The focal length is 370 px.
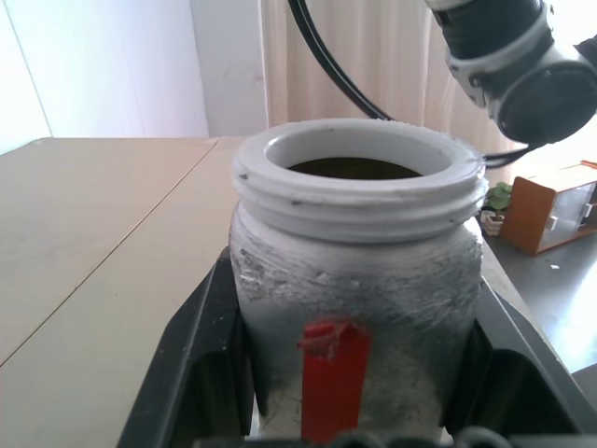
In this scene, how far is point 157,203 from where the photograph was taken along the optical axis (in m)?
0.46

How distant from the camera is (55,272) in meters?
0.33

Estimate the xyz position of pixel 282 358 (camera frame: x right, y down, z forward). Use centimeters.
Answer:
(-0.3, 2.3, 6.2)

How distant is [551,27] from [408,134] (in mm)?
216

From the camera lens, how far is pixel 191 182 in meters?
0.51

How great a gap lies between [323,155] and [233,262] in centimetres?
2.7

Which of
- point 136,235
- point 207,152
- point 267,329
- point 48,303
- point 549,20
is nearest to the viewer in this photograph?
point 267,329

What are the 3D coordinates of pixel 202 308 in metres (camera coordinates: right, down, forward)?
(-0.017, 0.015, 0.065)

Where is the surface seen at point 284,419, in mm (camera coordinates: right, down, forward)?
(-3, 37, 69)

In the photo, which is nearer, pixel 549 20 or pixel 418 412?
pixel 418 412

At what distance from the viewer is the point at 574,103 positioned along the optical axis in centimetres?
21.9

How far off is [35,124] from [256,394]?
3.020 ft

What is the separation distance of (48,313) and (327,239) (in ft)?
1.00

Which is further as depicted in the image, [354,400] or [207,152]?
[207,152]

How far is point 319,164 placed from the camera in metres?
0.07

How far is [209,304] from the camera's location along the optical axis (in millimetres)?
66

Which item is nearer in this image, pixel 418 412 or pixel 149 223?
pixel 418 412

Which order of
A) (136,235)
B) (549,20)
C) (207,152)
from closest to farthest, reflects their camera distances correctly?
(549,20) < (136,235) < (207,152)

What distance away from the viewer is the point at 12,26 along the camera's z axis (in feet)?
2.32

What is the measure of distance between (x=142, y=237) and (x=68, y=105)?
2.107 ft

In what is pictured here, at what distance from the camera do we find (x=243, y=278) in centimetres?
6.1

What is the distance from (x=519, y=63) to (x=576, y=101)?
0.138 ft

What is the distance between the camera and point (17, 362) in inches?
9.20
